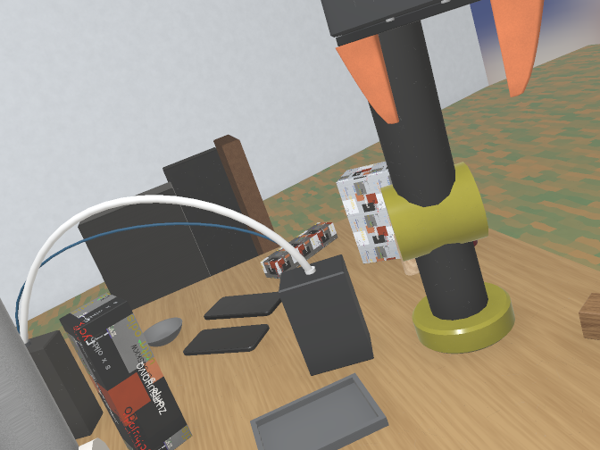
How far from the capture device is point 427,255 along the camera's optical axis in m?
0.713

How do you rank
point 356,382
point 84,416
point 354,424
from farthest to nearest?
1. point 84,416
2. point 356,382
3. point 354,424

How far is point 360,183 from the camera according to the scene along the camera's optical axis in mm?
1011

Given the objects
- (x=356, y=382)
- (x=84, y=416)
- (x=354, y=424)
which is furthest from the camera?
(x=84, y=416)

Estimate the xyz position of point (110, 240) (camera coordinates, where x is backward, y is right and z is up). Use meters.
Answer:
(-2.080, -0.688, -0.057)

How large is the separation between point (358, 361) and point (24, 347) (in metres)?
0.423

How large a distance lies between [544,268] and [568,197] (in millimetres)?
2069

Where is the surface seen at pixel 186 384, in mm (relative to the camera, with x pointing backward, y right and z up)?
(-884, -175, -245)

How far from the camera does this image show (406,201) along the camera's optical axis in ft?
2.253

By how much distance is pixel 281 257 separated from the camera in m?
1.146

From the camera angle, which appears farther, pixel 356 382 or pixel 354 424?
pixel 356 382

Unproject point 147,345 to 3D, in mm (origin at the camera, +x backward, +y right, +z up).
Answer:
(-709, -188, -149)

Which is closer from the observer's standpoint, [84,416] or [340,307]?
[340,307]

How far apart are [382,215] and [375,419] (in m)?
0.446

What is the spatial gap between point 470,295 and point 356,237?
1.181ft

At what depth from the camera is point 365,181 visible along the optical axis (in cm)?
100.6

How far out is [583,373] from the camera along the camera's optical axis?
2.037 ft

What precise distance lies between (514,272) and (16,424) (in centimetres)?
68.2

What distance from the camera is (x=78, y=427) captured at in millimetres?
833

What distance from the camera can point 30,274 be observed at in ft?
2.556

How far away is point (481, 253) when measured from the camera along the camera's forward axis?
3.143 ft

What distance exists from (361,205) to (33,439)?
0.663 meters
